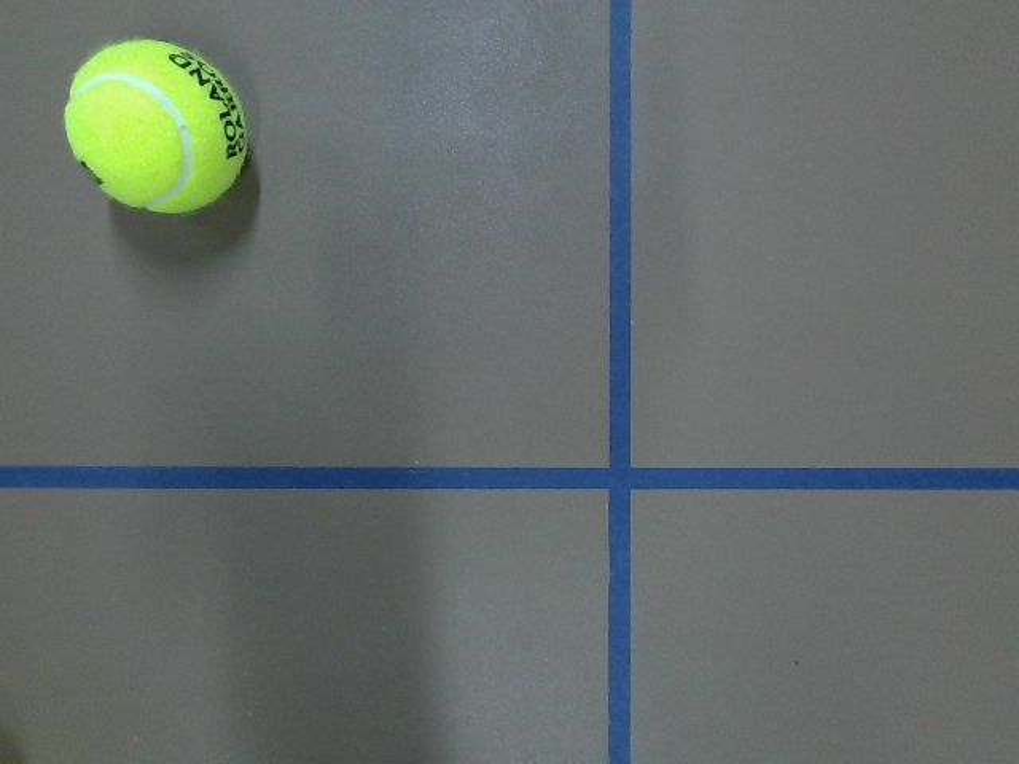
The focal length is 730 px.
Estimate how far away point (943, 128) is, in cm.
35.4
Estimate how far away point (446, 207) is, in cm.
34.4
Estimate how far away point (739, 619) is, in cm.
33.8
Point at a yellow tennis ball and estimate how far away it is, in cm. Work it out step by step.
Location: (153, 118)
Opposite edges: (156, 40), (156, 210)
Size in pixels = 210 - 40 = 170 px
True size ≈ 6.6 cm
Depth = focal length * true size / size in pixels = 730 * 6.6 / 170 = 28.3 cm
